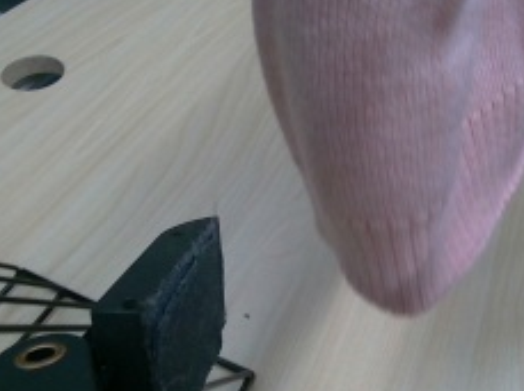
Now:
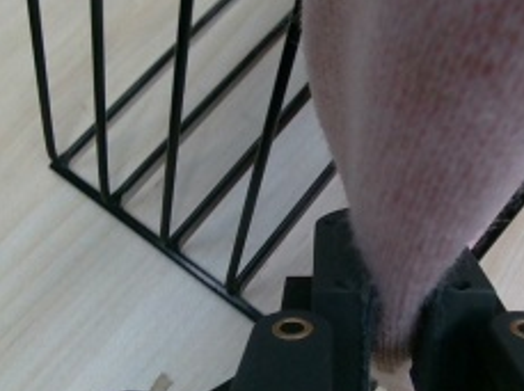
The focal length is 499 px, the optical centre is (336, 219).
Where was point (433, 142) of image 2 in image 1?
moved
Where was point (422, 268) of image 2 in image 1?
moved
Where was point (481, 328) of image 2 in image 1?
on the gripper
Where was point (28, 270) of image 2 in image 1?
out of view
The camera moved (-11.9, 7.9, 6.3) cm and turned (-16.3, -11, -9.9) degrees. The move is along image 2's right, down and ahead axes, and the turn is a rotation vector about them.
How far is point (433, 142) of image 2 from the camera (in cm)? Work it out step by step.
In image 1: it moved, so can't triangulate
Depth ≈ 6.5 cm
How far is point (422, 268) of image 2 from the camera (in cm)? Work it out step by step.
In image 1: it moved, so can't triangulate
Depth ≈ 7.9 cm
